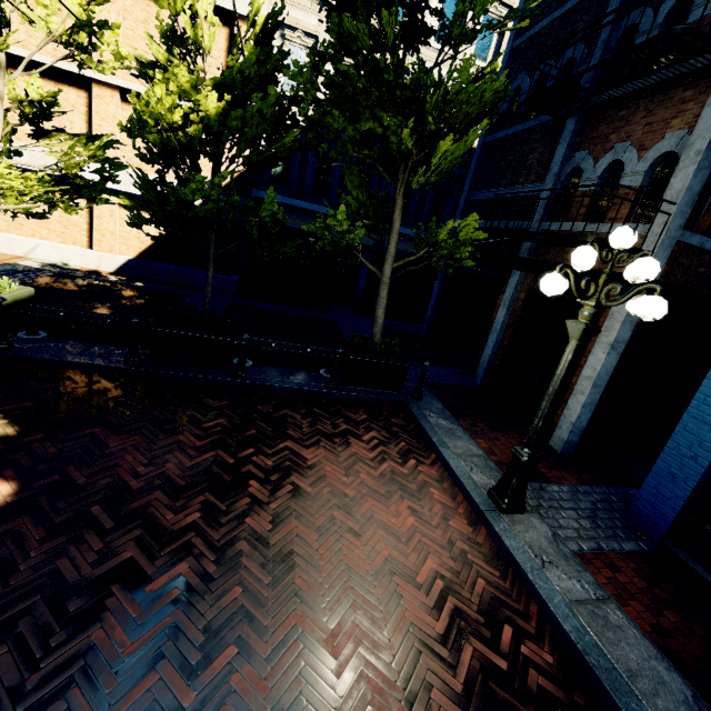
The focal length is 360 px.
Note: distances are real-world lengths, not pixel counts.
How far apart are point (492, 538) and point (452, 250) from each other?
5035mm

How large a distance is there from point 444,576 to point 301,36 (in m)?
15.8

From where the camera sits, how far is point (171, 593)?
2.98 m

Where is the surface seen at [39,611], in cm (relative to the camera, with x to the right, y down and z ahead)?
(-236, 191, 265)

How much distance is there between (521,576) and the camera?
3.91 metres

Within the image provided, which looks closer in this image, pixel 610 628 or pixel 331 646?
pixel 331 646

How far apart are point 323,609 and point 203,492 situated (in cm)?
187

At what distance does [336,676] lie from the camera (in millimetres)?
2695

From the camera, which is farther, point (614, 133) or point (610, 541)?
point (614, 133)

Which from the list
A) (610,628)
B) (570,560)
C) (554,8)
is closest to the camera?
(610,628)

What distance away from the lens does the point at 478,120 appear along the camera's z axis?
6.21 m

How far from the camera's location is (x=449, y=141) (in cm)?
546

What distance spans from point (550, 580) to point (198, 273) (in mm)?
12907

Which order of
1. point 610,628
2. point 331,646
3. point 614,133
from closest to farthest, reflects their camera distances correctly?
point 331,646
point 610,628
point 614,133

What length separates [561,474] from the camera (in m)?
6.08

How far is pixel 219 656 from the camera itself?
2.65 m

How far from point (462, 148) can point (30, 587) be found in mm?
7667

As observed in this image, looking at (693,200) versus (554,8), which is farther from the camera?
(554,8)

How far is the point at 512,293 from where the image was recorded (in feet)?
29.0

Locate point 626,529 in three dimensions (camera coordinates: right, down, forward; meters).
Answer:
(3.81, 2.45, 5.01)

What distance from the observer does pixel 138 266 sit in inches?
481

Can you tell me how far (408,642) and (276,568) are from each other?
134cm

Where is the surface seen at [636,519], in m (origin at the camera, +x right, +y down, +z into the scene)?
(4.05, 2.36, 5.13)
